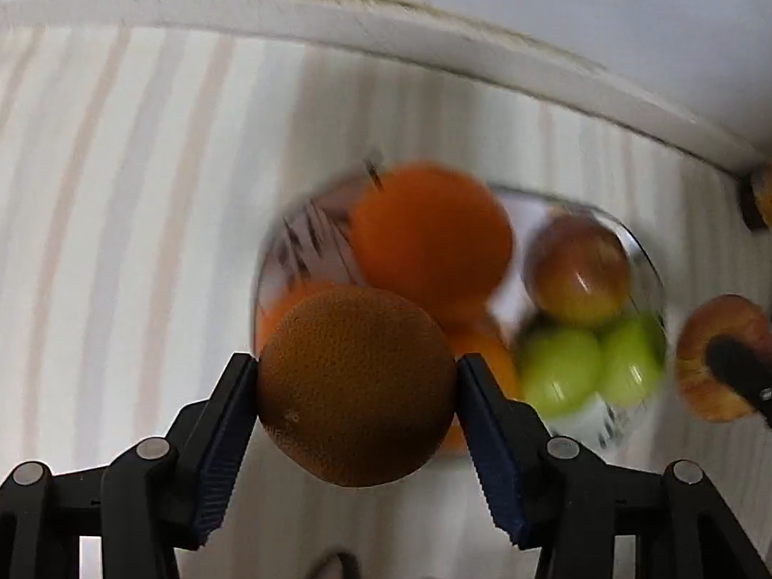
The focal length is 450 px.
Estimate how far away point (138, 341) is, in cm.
22.5
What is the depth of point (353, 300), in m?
0.105
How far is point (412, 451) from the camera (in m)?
0.095
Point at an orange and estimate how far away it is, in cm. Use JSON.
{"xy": [429, 232], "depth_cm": 18.5}
